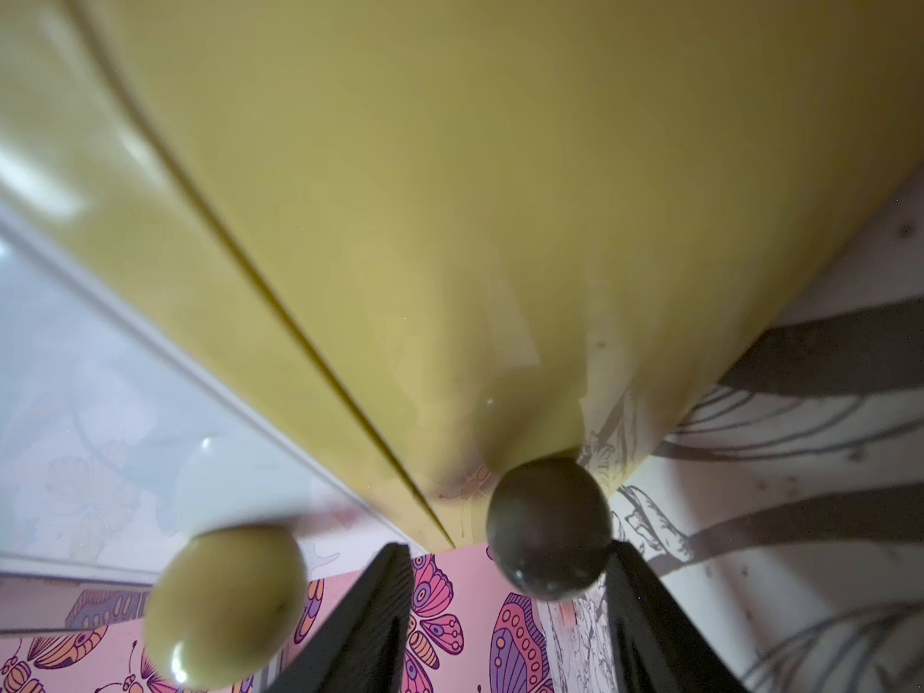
The left-right offset of the yellow knob with respect to the end effector is 54 mm to the left.
Along the camera's viewing axis, the yellow knob is 76 mm out.
